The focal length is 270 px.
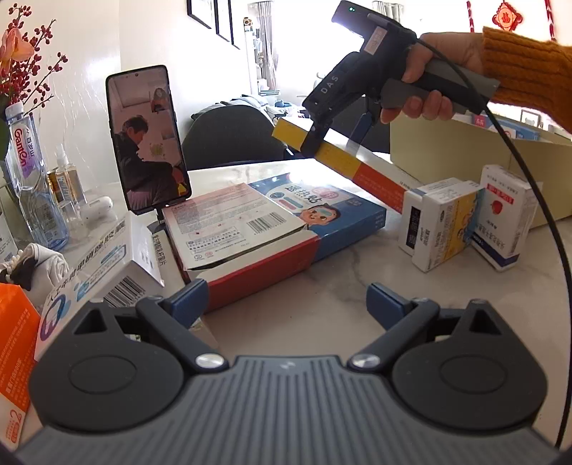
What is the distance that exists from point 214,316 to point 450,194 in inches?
8.41

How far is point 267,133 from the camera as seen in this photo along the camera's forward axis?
108.7cm

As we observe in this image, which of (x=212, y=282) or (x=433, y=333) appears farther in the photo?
(x=212, y=282)

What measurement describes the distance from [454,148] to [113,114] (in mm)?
394

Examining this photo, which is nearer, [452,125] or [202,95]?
[452,125]

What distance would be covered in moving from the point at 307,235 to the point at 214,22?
2.178 meters

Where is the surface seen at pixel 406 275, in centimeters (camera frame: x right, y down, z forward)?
(10.2, 4.8, 21.1)

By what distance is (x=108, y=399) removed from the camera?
0.039 m

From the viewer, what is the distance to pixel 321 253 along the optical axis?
0.237 m

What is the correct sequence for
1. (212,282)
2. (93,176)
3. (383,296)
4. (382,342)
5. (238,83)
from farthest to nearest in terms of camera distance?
1. (238,83)
2. (93,176)
3. (212,282)
4. (383,296)
5. (382,342)

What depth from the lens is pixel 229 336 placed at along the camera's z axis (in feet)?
0.558

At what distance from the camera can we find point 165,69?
0.810 ft

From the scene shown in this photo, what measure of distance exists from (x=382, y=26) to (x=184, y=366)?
11.35 inches

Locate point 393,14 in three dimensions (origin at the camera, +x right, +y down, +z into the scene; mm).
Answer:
(1876, -3673, 3416)

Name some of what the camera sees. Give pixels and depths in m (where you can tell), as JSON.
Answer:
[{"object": "red-and-white box", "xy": [232, 229], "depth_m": 0.216}, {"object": "beige open container", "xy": [465, 143], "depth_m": 0.248}, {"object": "orange box", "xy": [14, 343]}, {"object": "stand", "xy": [159, 214]}, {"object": "water bottle", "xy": [29, 168]}, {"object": "white barcode box", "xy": [107, 272], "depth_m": 0.135}]

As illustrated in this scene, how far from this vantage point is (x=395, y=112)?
253 mm

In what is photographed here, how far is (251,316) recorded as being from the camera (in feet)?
0.614

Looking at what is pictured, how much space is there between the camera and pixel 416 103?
0.730ft
